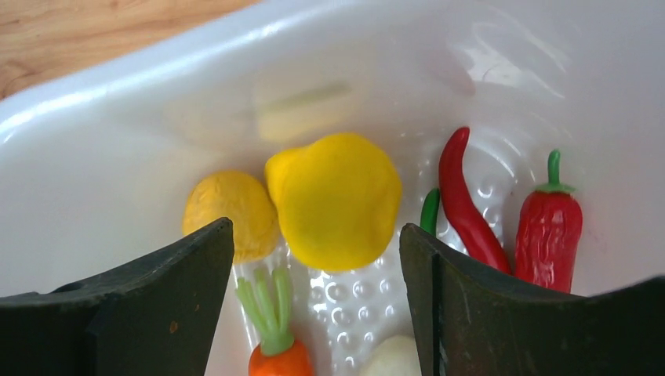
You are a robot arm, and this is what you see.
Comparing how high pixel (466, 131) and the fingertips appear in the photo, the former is higher.
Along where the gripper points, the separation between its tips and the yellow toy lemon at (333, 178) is 2.5 centimetres.
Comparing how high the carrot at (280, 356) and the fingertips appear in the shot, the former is lower.
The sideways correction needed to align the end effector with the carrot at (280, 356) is 2.5 centimetres left.
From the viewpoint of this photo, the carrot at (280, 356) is 21.5 centimetres away.
